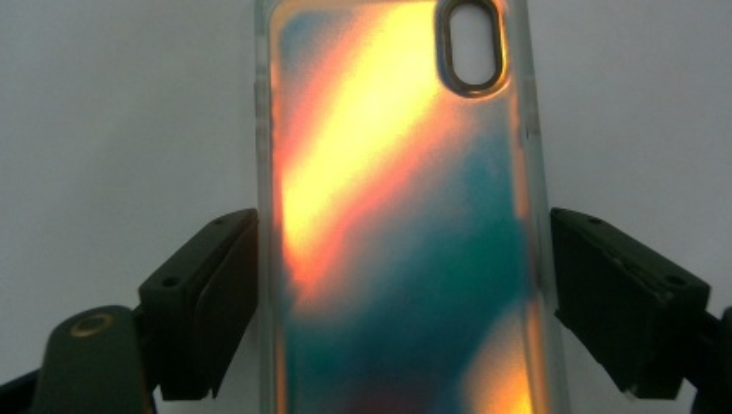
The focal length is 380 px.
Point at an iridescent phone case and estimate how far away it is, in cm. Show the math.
Location: (408, 297)
Edges: (262, 208), (545, 205)
Size in the image = √((545 - 262)² + (208 - 205)²) = 283 px
Real size ≈ 6.9 cm
Depth = focal length × real size / size in the image = 380 × 6.9 / 283 = 9.3 cm
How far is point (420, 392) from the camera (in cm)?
8.6
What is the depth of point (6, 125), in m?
0.107
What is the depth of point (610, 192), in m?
0.106
